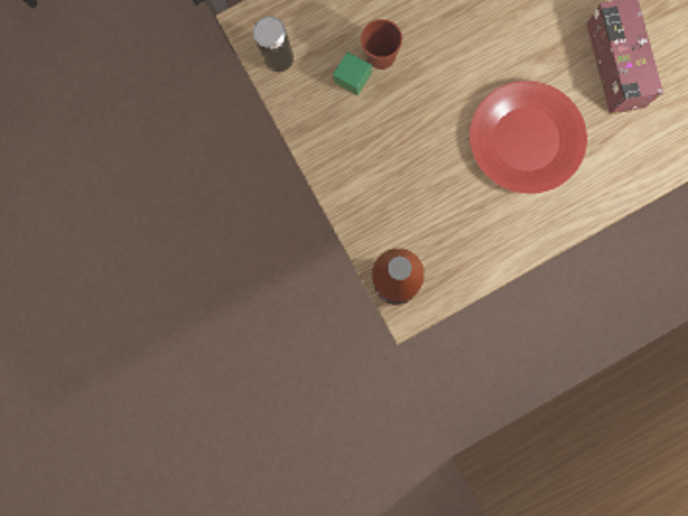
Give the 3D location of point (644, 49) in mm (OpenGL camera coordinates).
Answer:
(488, 338, -1269)

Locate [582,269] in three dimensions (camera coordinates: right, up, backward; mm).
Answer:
(639, -30, -2151)

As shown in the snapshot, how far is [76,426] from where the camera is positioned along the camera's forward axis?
85.80 inches

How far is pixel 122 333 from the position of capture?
2196 mm

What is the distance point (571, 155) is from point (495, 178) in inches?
5.31

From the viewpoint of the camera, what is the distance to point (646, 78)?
126.4 centimetres

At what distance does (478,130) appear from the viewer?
1.346m

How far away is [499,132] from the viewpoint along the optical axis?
4.450ft

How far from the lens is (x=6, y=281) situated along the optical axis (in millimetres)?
2225

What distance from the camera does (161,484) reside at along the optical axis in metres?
2.155

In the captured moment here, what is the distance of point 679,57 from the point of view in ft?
4.452

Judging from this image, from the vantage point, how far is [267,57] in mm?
1311

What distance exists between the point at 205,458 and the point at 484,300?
843 millimetres

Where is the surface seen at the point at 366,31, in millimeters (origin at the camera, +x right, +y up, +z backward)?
(37, 379, -1311)
